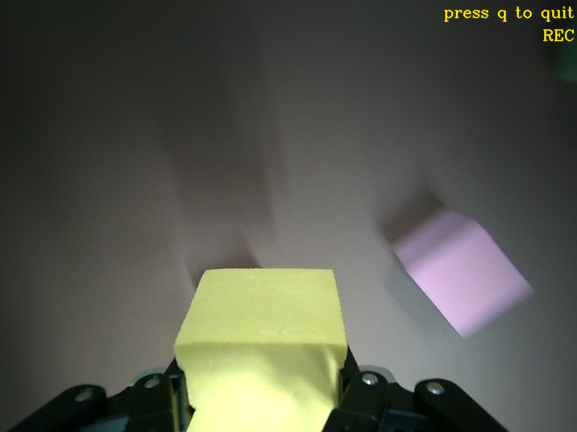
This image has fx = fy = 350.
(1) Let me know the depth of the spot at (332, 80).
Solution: 0.291 meters
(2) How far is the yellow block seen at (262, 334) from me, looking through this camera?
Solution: 0.120 meters
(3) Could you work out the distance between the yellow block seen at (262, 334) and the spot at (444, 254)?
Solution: 0.172 meters
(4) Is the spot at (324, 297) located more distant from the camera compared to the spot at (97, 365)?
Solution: no
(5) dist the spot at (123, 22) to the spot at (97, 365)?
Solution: 0.328 meters
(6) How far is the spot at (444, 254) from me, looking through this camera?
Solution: 0.244 meters
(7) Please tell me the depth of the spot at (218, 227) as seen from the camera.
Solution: 0.318 meters
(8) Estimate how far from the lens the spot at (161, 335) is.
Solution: 0.338 meters
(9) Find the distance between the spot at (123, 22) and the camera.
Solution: 0.299 meters
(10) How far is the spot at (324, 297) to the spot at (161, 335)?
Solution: 0.251 meters
